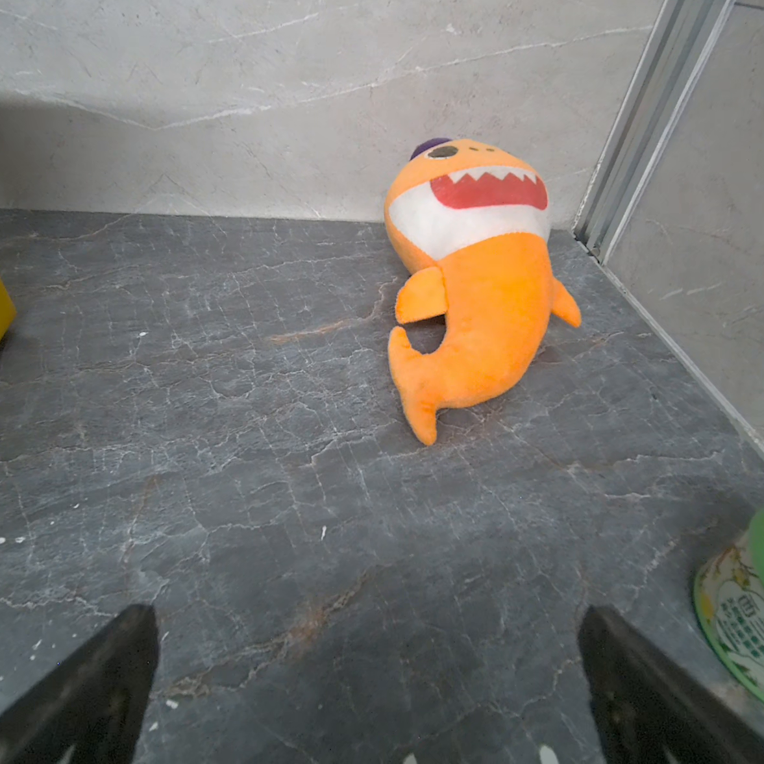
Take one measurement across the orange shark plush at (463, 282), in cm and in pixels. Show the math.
Physical size ~ 9.9 cm
Edge pixels: (397, 301), (549, 259)
Size in pixels = sqrt((549 - 397)**2 + (301 - 259)**2) = 158 px
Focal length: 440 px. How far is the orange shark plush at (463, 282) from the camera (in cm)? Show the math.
Depth = focal length * physical size / size in pixels = 440 * 9.9 / 158 = 27.6 cm
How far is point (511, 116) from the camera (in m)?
0.400
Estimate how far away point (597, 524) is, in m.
0.218
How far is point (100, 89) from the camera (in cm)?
35.5
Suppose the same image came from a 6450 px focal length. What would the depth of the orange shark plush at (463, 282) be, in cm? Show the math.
Depth = focal length * physical size / size in pixels = 6450 * 9.9 / 158 = 404.1 cm
